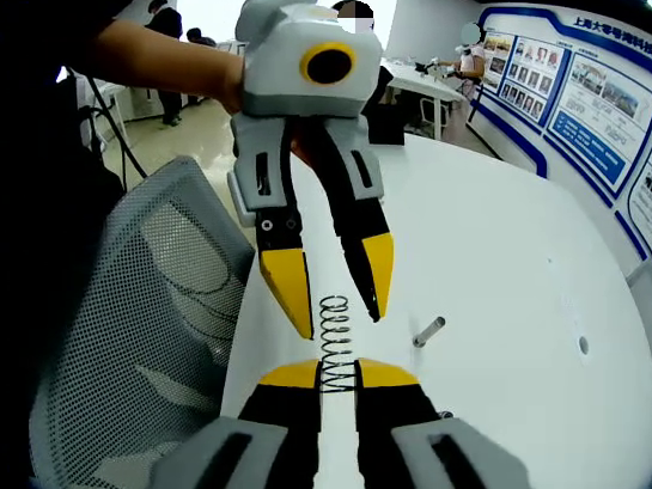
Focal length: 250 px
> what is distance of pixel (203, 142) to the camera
roughly 214.8 cm
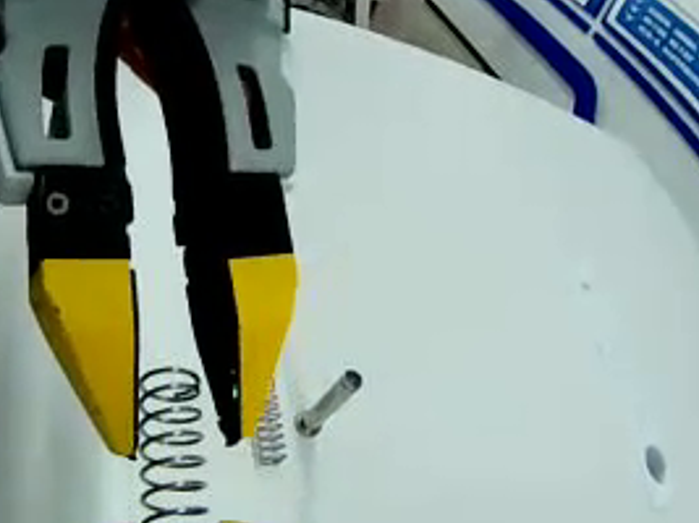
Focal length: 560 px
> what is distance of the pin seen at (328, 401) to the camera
roughly 29.5 cm
